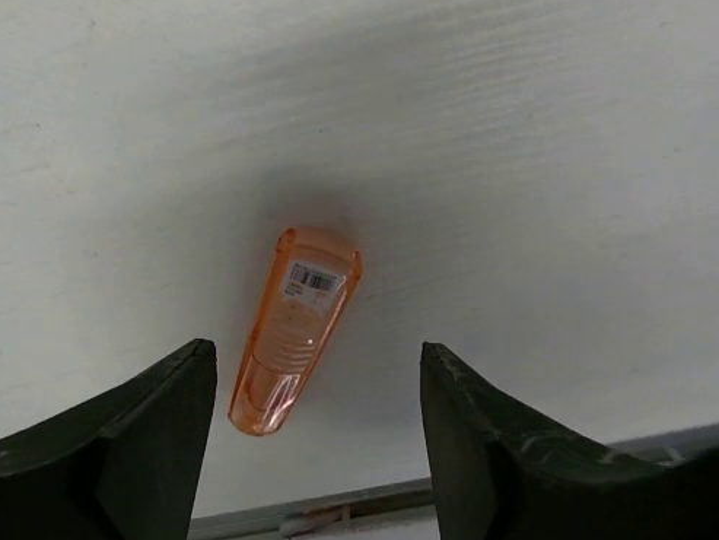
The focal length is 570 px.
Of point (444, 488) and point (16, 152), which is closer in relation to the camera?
point (444, 488)

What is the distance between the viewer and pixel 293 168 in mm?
169

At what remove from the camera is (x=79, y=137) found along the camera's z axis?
162 millimetres

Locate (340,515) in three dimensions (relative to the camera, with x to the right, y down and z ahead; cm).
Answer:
(-0.8, 11.0, 25.1)

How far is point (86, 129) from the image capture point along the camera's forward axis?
161 mm

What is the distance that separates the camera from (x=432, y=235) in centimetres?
18.2

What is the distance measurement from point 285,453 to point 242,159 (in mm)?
123

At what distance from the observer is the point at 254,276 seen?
0.614ft

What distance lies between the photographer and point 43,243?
17.8cm

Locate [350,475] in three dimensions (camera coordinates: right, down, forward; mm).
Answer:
(-4, 86, 237)

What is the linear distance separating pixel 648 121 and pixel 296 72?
0.10 metres

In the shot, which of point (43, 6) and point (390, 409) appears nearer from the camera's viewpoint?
point (43, 6)

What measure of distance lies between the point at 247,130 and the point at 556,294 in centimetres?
11.3

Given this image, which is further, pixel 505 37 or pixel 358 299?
pixel 358 299

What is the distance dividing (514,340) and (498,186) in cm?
6.0

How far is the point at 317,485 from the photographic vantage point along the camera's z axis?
0.786ft

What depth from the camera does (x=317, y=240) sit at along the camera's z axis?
173mm
